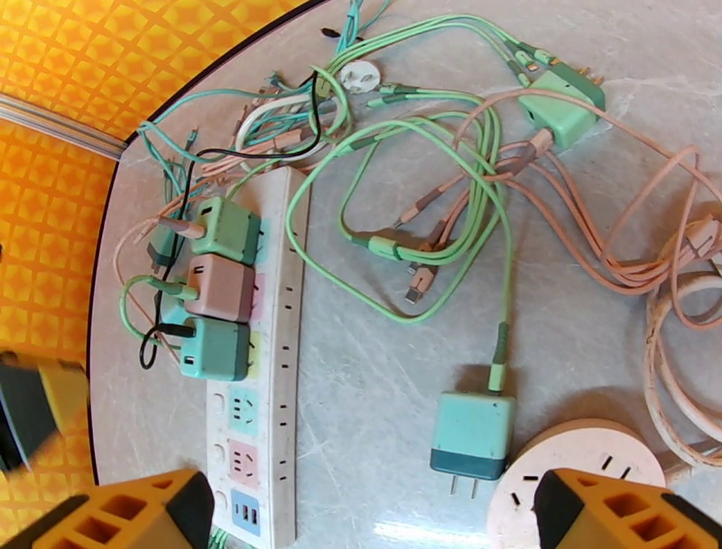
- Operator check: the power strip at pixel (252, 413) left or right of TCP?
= left
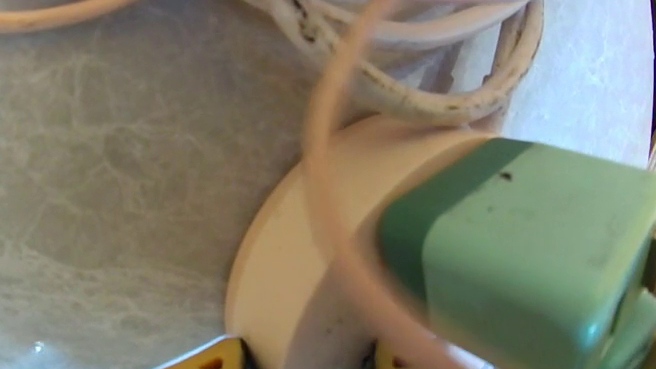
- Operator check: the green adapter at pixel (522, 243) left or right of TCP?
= right
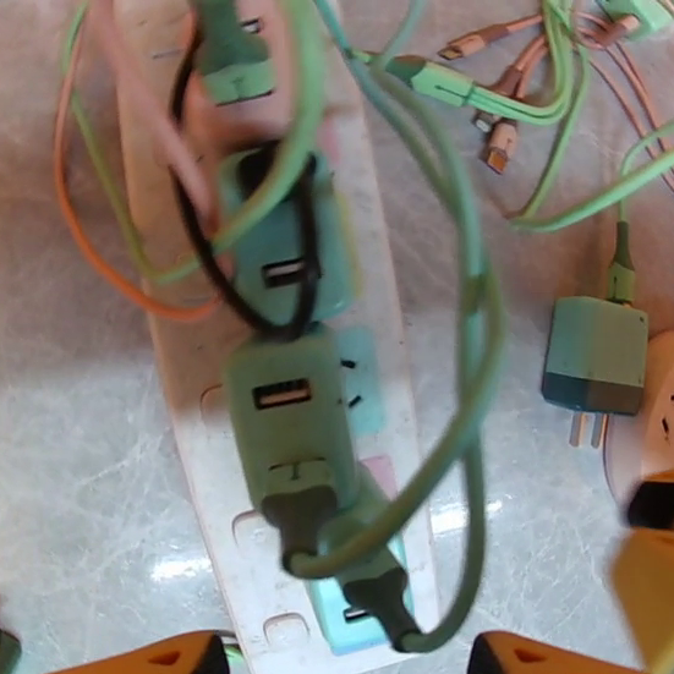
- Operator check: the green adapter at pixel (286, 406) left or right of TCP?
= left
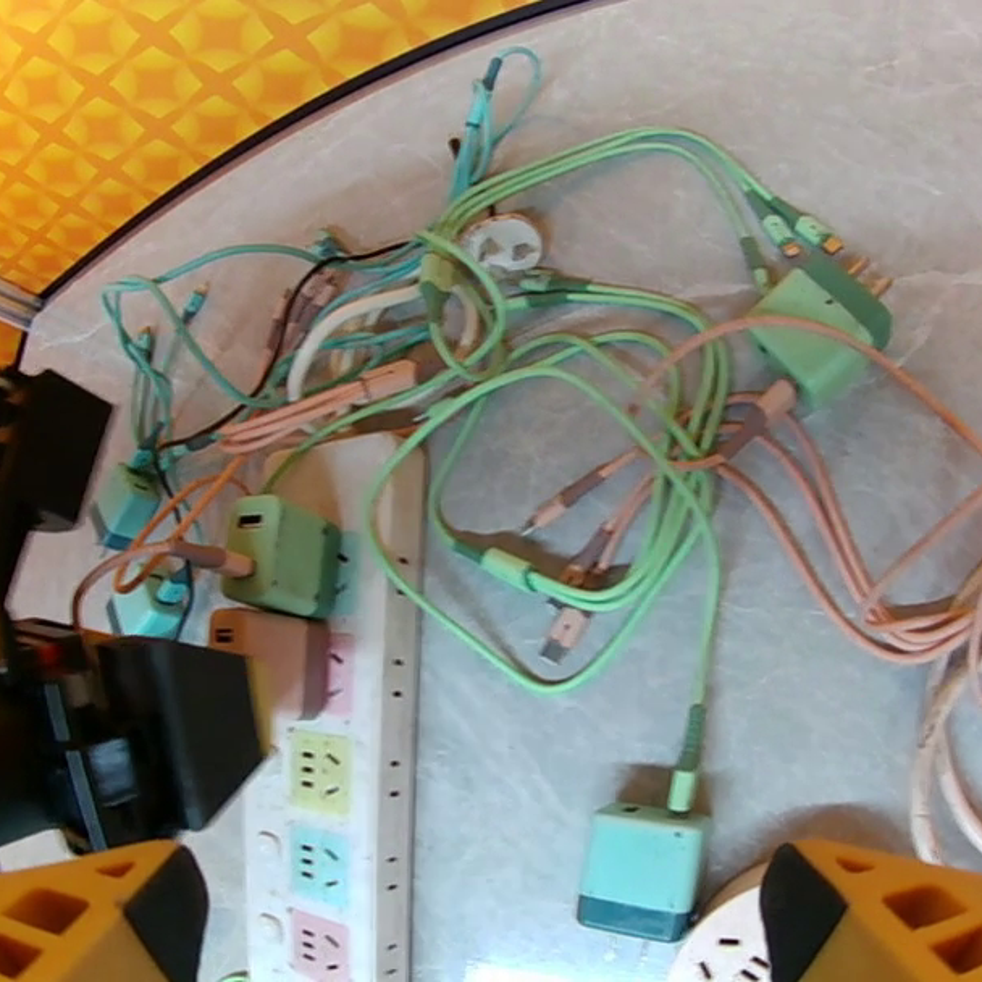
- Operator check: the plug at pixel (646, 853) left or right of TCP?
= right
